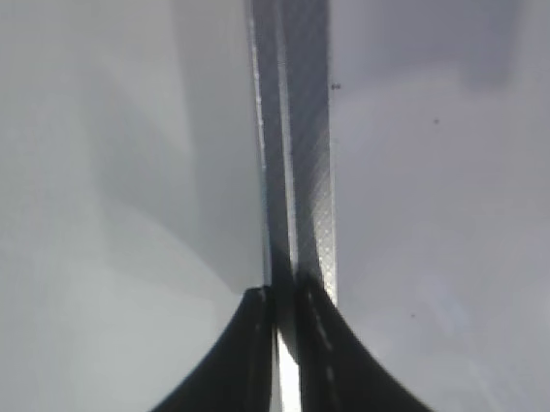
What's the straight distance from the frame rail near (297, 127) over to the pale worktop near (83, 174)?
6.1 cm
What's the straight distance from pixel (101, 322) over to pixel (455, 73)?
12.9 cm
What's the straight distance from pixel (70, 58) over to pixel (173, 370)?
10.2 cm
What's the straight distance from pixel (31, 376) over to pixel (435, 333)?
13.3 cm
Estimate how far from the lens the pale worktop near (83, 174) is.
13.3 cm
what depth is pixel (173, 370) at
16.1 cm
